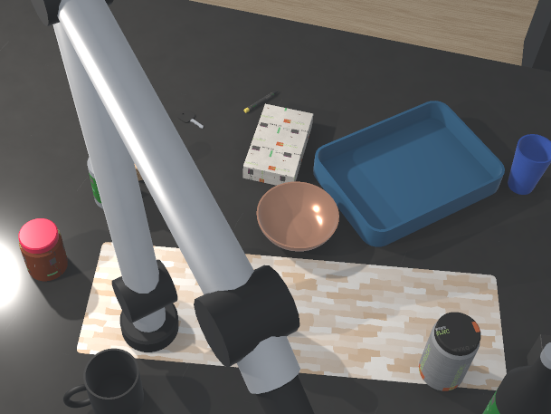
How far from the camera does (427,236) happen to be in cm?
150.7

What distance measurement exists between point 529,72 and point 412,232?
0.522 metres

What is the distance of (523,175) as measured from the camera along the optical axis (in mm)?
1527

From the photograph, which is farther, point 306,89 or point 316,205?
point 306,89

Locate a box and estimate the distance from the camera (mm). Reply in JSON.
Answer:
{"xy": [278, 145], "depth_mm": 1575}

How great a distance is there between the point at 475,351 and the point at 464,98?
0.659 m

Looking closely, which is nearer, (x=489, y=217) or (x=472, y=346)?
(x=472, y=346)

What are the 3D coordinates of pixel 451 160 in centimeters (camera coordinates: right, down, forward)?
(34.2, -9.0, 161.5)

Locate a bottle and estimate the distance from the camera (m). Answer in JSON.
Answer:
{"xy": [520, 406], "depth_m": 1.106}

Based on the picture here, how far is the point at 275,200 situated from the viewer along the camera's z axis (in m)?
1.511

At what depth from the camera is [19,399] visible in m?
1.288

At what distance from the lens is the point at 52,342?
53.07 inches

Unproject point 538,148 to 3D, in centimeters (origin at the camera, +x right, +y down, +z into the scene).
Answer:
(48.9, -10.9, 154.1)

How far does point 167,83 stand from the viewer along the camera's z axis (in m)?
1.713

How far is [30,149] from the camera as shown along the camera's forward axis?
5.222 feet

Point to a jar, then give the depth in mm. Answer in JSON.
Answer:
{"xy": [450, 351], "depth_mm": 1227}

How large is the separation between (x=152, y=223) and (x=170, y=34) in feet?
1.667

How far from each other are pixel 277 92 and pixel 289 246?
0.419 metres

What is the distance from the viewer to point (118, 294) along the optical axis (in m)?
1.261
